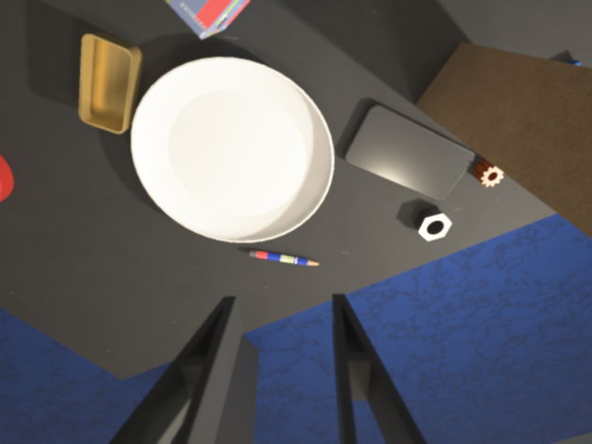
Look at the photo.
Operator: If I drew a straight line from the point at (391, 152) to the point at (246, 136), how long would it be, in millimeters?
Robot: 162mm.
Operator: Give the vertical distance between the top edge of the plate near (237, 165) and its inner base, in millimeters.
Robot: 16mm.
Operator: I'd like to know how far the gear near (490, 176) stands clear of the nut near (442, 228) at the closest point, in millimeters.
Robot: 57mm.
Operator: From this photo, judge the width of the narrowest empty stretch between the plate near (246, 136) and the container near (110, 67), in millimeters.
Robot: 4mm.
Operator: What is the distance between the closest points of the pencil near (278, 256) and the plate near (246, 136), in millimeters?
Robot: 26mm.
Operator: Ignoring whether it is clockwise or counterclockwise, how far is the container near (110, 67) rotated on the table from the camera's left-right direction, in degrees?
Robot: 68 degrees.
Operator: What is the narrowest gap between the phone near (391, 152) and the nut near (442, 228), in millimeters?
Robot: 12mm.
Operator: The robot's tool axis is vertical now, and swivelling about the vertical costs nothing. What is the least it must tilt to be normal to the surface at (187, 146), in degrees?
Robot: 0 degrees.
